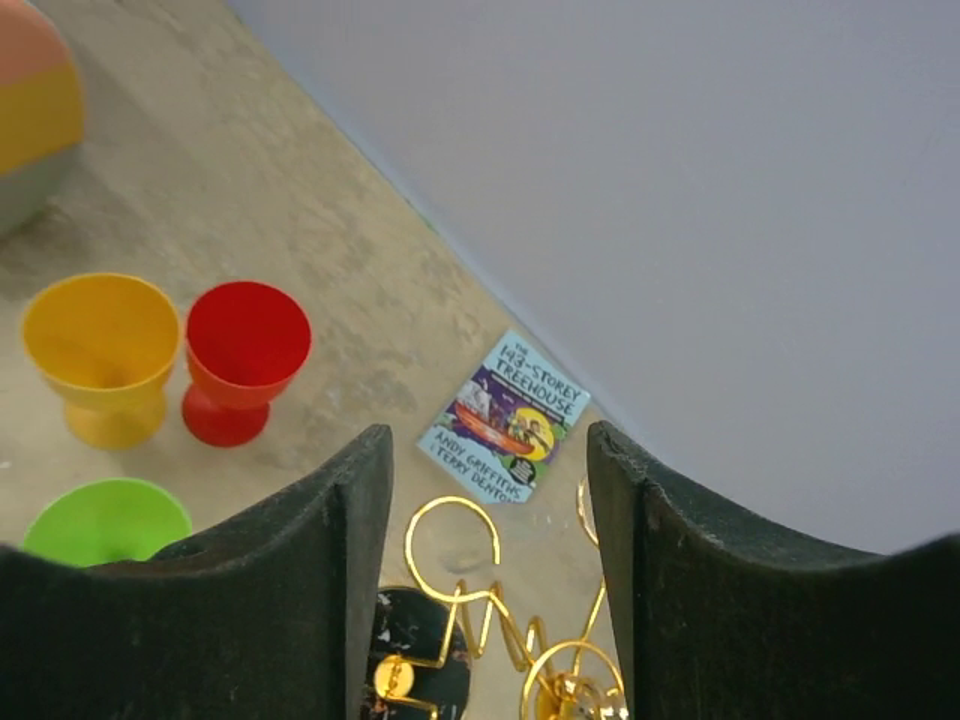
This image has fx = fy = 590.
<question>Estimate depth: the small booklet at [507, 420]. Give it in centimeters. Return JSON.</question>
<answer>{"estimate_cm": 66.3}</answer>
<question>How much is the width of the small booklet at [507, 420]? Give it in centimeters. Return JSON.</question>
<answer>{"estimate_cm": 12.9}</answer>
